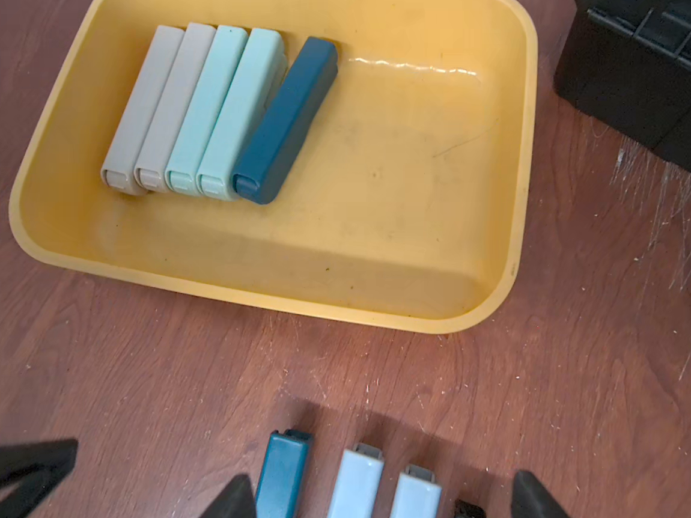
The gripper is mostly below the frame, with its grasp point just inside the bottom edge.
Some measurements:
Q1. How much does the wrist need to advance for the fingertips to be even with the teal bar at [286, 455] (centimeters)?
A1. ~12.1 cm.

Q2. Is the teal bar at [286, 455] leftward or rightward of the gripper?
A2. Left.

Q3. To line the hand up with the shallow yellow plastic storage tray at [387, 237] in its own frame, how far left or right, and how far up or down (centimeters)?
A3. Left 0.5 cm and down 3.7 cm.

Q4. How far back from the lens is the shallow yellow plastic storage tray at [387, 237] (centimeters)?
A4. ~32.8 cm.

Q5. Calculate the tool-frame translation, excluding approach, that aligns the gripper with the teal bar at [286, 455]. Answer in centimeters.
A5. Left 6.8 cm and down 13.0 cm.

